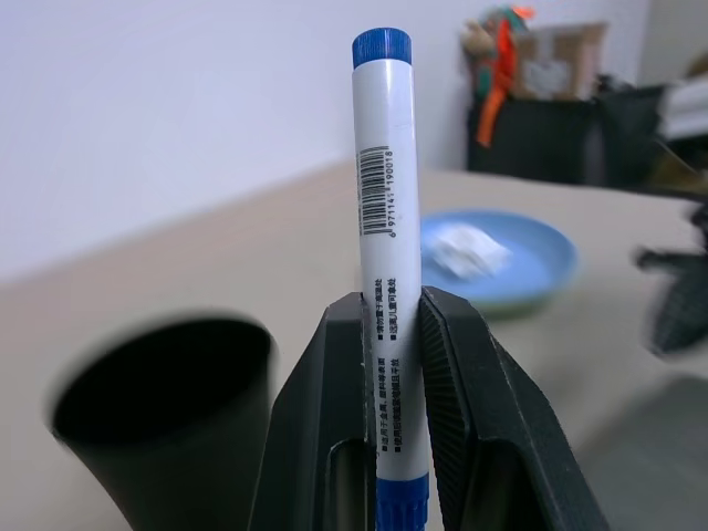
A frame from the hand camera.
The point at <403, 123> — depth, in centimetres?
9.3 cm
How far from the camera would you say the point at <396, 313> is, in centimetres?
9.1 cm
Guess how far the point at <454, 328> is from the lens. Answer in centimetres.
7.4 cm
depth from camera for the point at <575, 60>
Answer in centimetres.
104.5 cm
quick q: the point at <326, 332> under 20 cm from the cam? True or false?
true
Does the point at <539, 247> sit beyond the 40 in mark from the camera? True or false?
false
